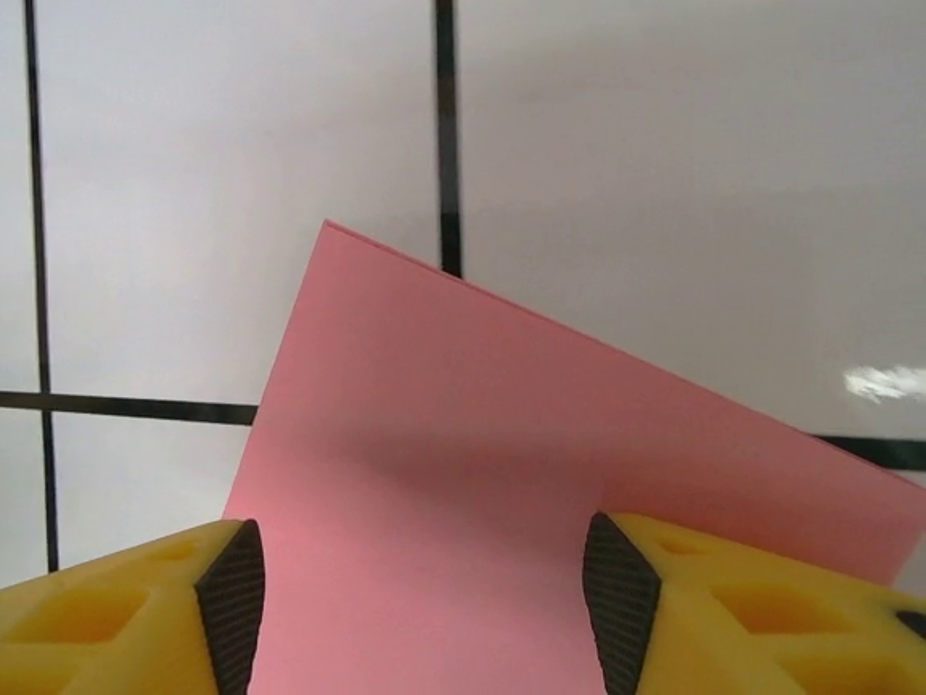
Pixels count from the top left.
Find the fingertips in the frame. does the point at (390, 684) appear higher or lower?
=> lower
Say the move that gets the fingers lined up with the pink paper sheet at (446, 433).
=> 0.1 in right, then 0.4 in up
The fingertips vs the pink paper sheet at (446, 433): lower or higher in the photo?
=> lower
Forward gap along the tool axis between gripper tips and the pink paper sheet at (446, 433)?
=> 0.6 in
